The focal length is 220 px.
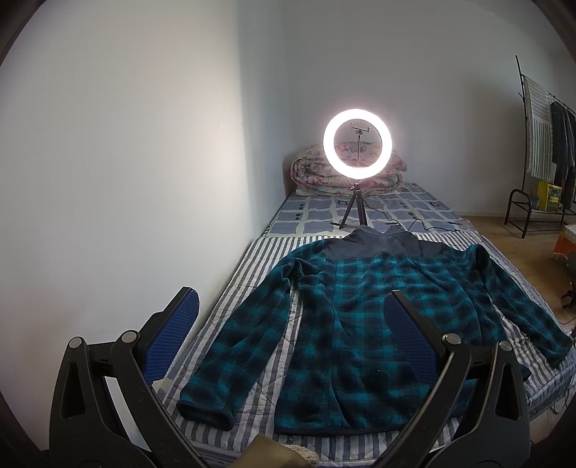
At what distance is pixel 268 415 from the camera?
0.26 m

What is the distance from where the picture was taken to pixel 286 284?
1.760 feet

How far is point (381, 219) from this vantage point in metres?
1.02

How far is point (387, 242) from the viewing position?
0.70 metres

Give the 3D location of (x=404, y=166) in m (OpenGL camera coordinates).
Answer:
(0.753, 0.403, -1.267)

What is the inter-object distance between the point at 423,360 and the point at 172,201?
44.5cm

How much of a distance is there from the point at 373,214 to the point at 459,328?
2.626 ft

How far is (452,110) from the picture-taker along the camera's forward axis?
1334 mm

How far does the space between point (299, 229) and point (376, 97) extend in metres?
1.35

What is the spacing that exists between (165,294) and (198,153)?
1.050 ft

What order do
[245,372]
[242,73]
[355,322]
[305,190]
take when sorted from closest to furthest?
[245,372]
[355,322]
[242,73]
[305,190]

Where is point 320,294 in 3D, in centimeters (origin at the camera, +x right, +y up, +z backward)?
(7.3, -15.3, -49.7)

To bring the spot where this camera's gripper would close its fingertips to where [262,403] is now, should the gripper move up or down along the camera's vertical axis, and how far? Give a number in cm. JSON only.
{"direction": "down", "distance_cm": 25.8}

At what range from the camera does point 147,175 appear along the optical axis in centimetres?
31.3

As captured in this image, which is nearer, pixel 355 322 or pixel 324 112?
pixel 355 322

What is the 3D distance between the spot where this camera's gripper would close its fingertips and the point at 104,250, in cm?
27.6

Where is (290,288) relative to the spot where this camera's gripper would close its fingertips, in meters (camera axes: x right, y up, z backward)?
(0.004, -0.115, -0.410)

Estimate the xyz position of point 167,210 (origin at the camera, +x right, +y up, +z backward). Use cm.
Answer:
(-23.2, 3.5, -37.8)

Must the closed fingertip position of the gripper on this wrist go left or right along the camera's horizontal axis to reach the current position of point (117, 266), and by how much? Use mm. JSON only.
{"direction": "left", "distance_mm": 255}

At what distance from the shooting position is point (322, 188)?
4.555ft

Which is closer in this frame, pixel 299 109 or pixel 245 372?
pixel 245 372

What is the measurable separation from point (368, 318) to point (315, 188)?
3.487ft

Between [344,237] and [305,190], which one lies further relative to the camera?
[305,190]

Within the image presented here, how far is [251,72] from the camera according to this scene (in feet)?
2.41

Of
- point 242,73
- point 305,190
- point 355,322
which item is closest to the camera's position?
point 355,322

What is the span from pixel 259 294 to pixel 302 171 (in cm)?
102.1

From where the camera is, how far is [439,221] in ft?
3.00
